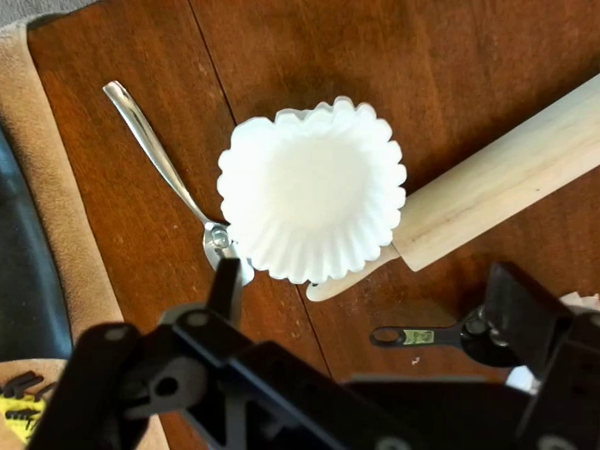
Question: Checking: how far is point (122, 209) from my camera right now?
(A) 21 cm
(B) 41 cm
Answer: (B) 41 cm

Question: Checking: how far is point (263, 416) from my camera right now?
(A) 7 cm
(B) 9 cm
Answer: (B) 9 cm

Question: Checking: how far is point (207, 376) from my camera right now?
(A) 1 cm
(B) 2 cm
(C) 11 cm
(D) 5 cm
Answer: (C) 11 cm

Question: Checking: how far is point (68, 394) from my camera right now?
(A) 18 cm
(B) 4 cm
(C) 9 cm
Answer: (C) 9 cm

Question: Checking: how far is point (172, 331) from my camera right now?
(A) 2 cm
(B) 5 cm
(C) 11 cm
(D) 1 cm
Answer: (C) 11 cm

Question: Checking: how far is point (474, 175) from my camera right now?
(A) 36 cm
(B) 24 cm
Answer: (A) 36 cm

